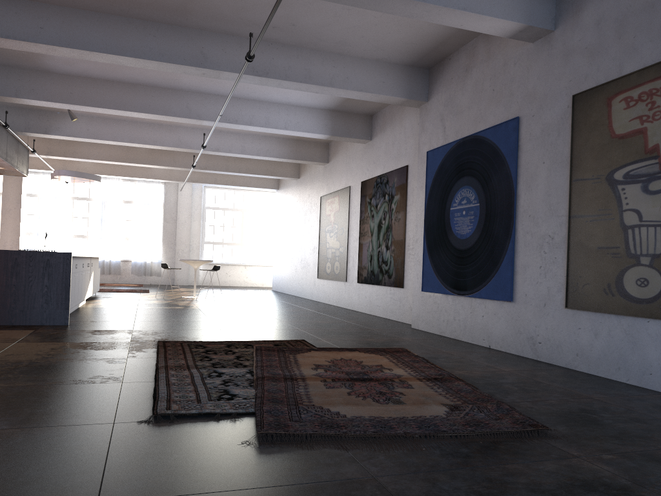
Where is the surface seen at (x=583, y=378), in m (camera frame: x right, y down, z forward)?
(2.03, 1.05, 5.06)

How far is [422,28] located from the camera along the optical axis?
7.24m

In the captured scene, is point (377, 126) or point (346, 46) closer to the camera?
point (346, 46)

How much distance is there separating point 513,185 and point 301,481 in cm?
496

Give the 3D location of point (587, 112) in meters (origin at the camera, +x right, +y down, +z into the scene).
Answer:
(2.23, -1.41, 5.47)

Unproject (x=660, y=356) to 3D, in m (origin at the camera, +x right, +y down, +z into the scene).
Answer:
(2.47, 0.77, 4.61)

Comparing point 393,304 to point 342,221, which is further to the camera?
point 342,221

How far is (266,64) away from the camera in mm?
7869

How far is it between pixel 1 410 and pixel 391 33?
6.16 meters

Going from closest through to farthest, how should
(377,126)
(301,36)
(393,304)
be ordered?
(301,36), (393,304), (377,126)

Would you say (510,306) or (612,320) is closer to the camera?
(612,320)

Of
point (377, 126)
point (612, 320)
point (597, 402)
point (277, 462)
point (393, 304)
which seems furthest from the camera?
point (377, 126)

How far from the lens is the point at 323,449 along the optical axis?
284cm

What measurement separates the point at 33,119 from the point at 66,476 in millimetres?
11800

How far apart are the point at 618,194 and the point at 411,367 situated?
2394 millimetres

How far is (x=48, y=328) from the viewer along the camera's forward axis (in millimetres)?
7141

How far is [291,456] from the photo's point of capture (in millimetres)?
2715

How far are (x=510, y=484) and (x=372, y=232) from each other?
350 inches

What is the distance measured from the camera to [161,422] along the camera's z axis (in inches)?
126

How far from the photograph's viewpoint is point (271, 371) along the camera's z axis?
185 inches

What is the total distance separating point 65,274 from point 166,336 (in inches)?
74.8

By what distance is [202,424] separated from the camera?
3.18m

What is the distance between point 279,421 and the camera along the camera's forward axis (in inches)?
126
